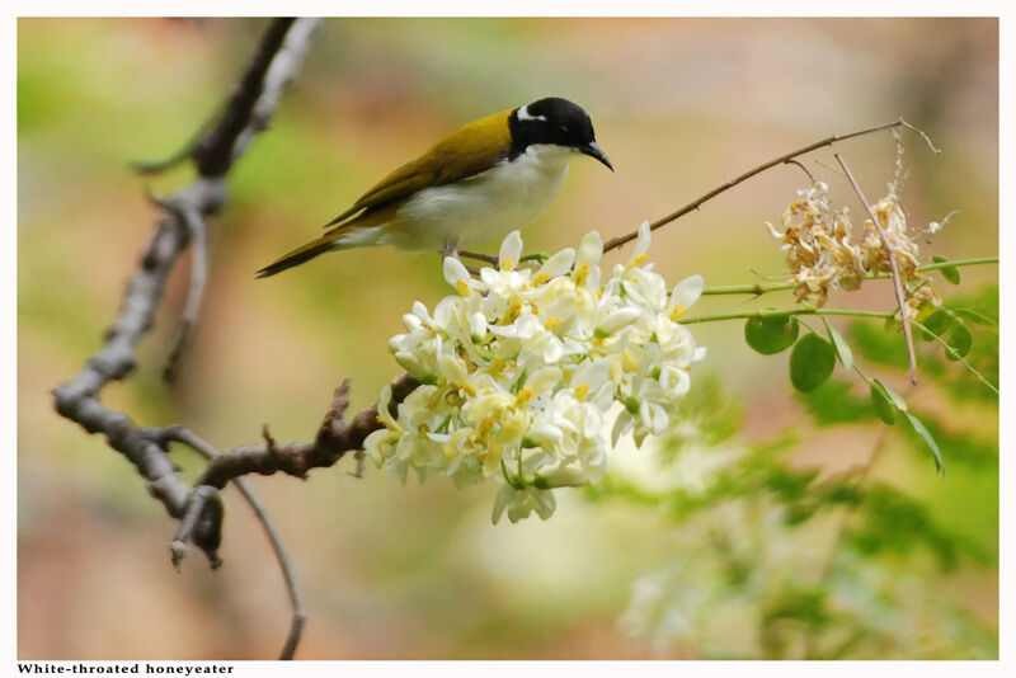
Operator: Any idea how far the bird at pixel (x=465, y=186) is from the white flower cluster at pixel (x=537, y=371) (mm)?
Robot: about 174 millimetres
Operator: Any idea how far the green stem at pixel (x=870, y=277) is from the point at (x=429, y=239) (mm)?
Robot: about 185 millimetres
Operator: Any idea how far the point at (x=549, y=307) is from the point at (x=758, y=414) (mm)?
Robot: about 363 millimetres
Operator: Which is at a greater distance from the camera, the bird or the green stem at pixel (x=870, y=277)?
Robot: the bird
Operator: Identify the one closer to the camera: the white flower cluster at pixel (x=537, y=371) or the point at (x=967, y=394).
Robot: the white flower cluster at pixel (x=537, y=371)
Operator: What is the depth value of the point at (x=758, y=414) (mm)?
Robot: about 793 millimetres
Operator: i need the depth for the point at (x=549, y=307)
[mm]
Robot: about 452 millimetres
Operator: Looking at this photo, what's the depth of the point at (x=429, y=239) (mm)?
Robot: about 610 millimetres
